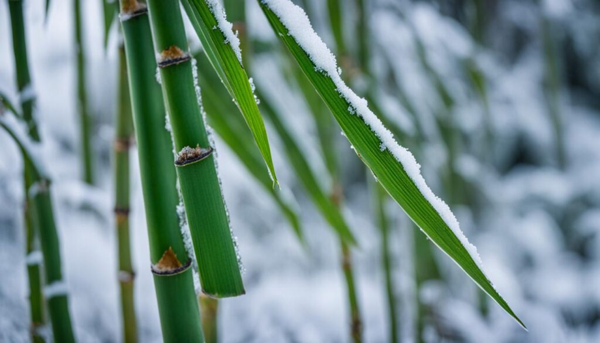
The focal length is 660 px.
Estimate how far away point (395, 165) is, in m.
0.33
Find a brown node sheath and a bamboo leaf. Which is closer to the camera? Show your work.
Brown node sheath: at (170, 264), depth ≈ 35.5 cm
Bamboo leaf: at (307, 175), depth ≈ 54.0 cm
Depths: 35.5 < 54.0
Closer to the camera: brown node sheath
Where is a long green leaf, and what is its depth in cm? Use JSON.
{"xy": [239, 139], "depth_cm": 49.8}
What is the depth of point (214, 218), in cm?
33.2
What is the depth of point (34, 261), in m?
0.49
